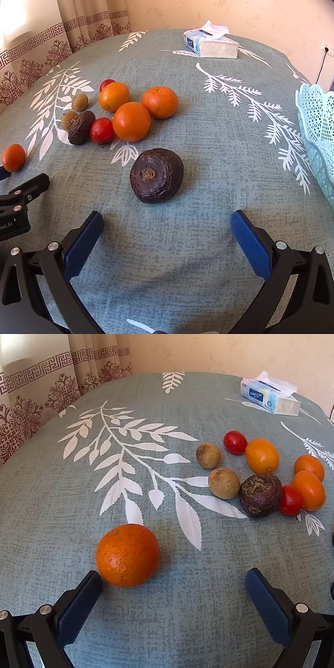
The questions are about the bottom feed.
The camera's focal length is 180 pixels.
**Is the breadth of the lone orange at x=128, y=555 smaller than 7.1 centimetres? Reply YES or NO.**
YES.

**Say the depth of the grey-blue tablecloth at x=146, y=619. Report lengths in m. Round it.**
0.10 metres.

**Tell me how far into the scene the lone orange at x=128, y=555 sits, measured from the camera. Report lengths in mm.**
87 millimetres.

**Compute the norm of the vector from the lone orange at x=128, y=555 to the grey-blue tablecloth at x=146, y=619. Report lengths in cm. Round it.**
4 centimetres.

